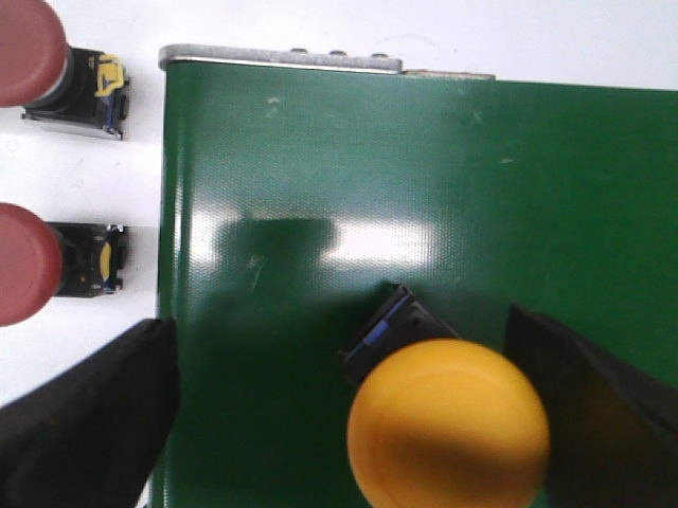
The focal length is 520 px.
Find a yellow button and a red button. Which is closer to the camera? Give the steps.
Yellow button: at (448, 425), depth: about 10.0 cm
Red button: at (32, 265), depth: about 16.0 cm
Compare the depths: 10.0 < 16.0
Closer: yellow button
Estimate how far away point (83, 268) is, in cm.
19.4
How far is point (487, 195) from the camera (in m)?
0.178
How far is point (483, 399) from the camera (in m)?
0.101
